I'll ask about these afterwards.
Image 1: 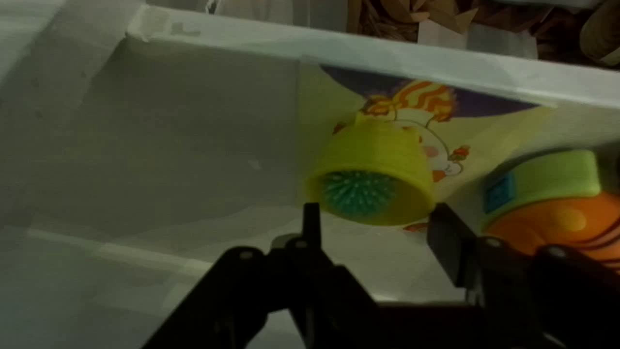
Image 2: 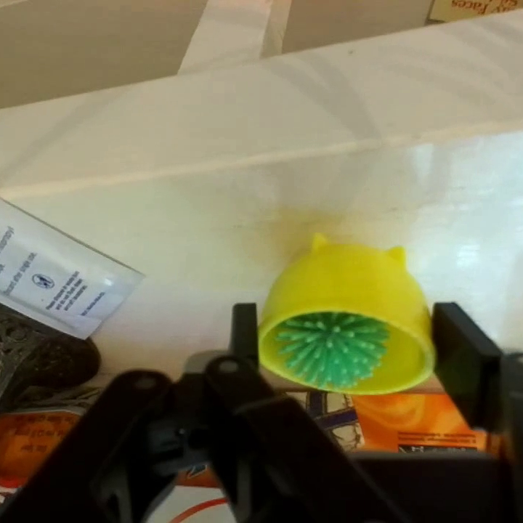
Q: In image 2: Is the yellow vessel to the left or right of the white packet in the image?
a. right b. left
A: a. right
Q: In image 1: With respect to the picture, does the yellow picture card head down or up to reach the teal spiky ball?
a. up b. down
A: b. down
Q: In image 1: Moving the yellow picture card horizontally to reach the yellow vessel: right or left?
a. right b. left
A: b. left
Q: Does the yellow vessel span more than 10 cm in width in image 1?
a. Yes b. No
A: b. No
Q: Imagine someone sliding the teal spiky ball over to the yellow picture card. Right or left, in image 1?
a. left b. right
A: b. right
